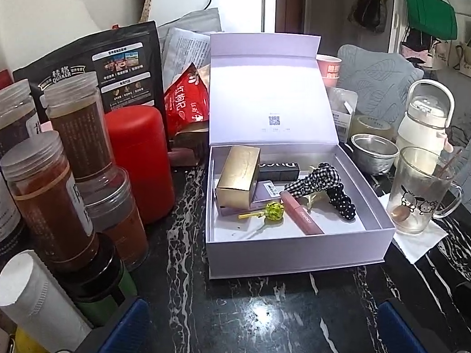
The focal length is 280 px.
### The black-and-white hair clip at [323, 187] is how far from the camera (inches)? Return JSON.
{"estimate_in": 15.4}

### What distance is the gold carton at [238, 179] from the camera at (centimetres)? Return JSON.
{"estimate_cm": 37.0}

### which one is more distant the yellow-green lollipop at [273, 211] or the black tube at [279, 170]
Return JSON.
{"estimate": "black tube"}

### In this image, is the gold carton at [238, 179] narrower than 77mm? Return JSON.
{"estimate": true}

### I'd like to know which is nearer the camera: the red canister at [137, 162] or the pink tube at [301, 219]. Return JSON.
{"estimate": "red canister"}

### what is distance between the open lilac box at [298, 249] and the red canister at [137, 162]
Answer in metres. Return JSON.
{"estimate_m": 0.221}

